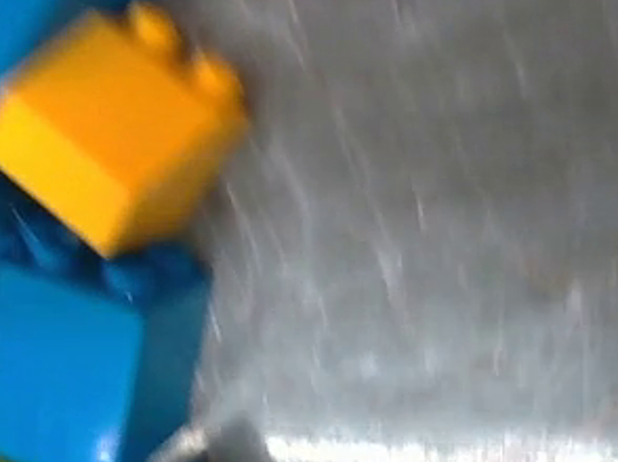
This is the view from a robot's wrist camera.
(1) Quick check: is the orange brick located at (110, 127) more than 30 mm wide?
1. No
2. Yes
Solution: 2
(2) With the wrist camera held in place, toward which side should the orange brick located at (110, 127) be moved to centre it horizontally in the image?
1. left
2. right
Solution: 2
